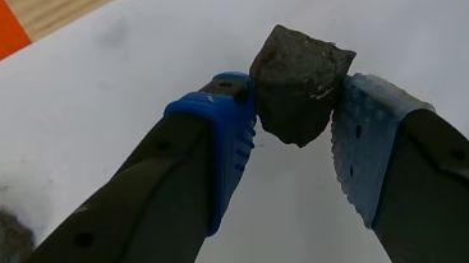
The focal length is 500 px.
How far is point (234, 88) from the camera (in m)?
0.130
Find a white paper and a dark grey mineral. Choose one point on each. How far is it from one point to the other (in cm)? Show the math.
White paper: at (146, 82), depth ≈ 14.3 cm
Dark grey mineral: at (298, 82), depth ≈ 13.1 cm
Offset in the image plane ≈ 4.2 cm
Depth offset = 14.3 − 13.1 = 1.2 cm
Distance = √(offset in the image plane² + depth offset²) = √(4.2² + 1.2²) = 4.4 cm
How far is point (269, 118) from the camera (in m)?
0.142
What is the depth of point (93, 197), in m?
0.088
